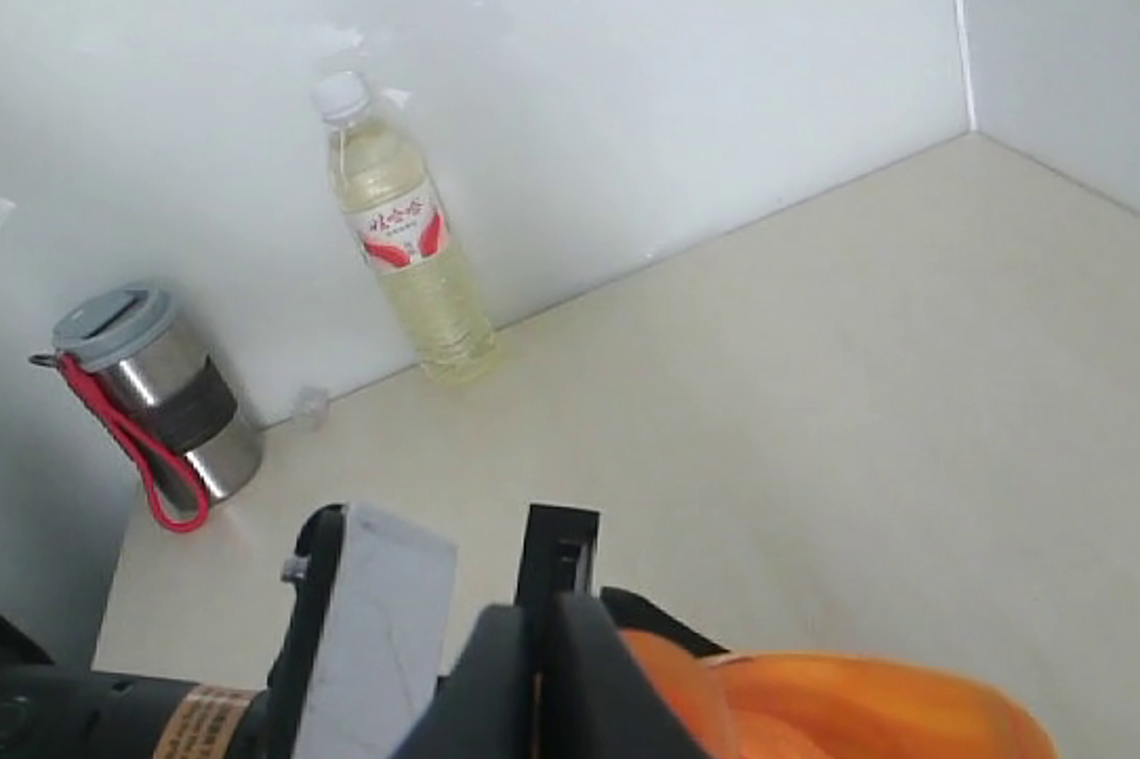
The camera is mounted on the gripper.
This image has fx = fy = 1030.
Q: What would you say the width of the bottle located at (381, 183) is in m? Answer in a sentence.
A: Width-wise, the bottle located at (381, 183) comes in at 0.062 m.
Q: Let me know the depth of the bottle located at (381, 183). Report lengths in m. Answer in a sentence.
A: The bottle located at (381, 183) is at a depth of 0.680 m.
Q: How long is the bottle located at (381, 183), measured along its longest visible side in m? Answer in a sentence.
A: Tip to tip, the bottle located at (381, 183) measures about 0.232 m.
